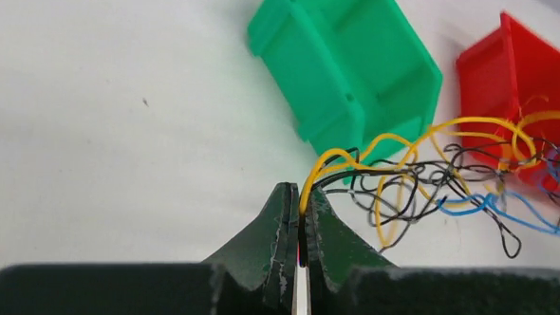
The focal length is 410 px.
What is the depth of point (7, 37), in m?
0.28
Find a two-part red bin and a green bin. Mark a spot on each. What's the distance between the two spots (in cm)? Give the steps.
Two-part red bin: pixel (504, 93), depth ≈ 43.6 cm
Green bin: pixel (350, 22), depth ≈ 41.7 cm
Offset across the image ≈ 17.9 cm
Depth offset = 43.6 − 41.7 = 1.9 cm
Total distance = √(offset across the image² + depth offset²) = √(17.9² + 1.9²) = 18.0 cm
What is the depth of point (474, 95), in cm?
48.8
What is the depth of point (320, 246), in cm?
8.7
